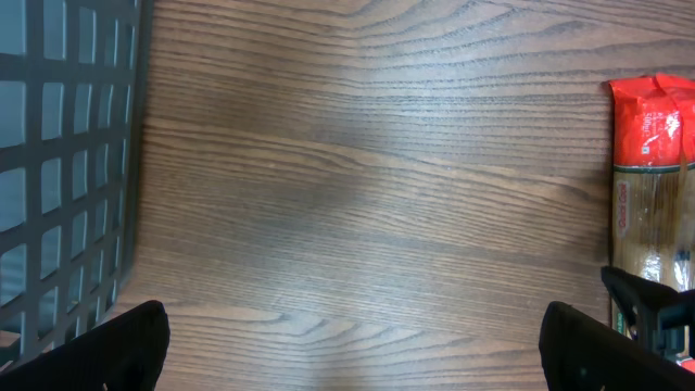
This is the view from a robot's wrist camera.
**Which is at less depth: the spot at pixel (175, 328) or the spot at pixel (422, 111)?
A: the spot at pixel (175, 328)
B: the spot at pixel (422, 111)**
B

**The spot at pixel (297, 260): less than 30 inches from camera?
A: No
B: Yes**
B

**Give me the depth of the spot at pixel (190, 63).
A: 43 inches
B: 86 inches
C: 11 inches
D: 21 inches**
C

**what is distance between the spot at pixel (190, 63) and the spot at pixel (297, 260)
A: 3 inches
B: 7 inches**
B

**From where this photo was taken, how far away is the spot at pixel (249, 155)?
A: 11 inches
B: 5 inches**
A

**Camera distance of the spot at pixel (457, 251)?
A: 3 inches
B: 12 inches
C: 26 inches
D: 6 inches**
B

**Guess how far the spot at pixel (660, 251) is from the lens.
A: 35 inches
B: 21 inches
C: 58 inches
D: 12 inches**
D

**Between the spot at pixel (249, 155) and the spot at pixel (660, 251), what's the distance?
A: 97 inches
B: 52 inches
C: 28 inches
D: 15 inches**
D

